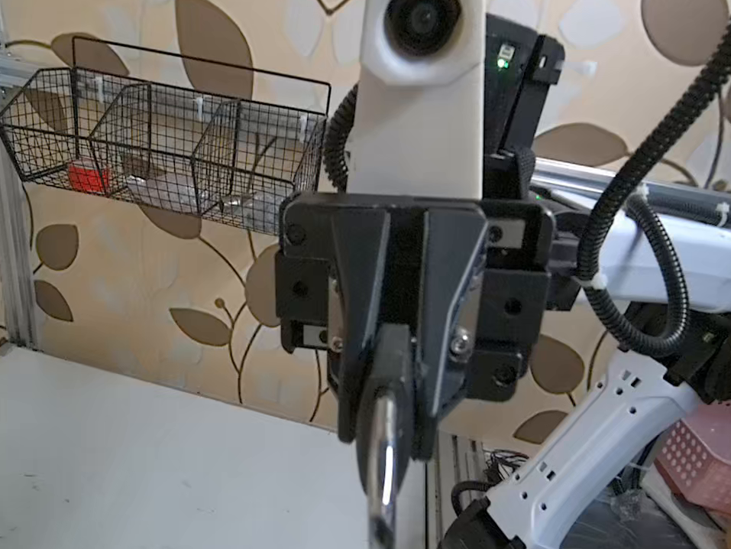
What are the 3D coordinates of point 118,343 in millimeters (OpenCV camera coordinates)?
(-444, 116, 853)

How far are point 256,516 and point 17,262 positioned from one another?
57.0 cm

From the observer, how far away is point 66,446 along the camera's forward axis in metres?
0.63

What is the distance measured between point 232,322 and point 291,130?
1.024 feet

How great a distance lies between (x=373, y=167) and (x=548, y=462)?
0.39m

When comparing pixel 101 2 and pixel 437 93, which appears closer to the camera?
pixel 437 93

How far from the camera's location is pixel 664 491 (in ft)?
2.66

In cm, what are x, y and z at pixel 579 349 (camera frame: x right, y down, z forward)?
(30.2, 10.7, 78.2)

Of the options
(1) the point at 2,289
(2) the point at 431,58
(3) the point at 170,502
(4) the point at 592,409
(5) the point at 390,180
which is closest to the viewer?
(2) the point at 431,58

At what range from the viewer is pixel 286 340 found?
0.697ft

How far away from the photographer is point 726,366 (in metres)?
0.43

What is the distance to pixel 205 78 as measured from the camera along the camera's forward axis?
68.1 centimetres

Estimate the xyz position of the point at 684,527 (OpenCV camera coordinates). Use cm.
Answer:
(44.1, 33.6, 75.7)

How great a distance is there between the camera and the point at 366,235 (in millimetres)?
166

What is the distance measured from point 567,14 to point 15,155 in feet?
2.16

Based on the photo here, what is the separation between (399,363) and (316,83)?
607 millimetres

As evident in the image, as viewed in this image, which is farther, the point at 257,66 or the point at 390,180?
the point at 257,66

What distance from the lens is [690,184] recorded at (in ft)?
2.26

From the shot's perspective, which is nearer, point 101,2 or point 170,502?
point 170,502

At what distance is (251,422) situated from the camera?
0.76m

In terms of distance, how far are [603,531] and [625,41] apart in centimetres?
57.9

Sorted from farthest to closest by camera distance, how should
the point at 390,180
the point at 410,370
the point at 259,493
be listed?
the point at 259,493 > the point at 390,180 > the point at 410,370

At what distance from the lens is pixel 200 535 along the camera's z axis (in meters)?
0.56
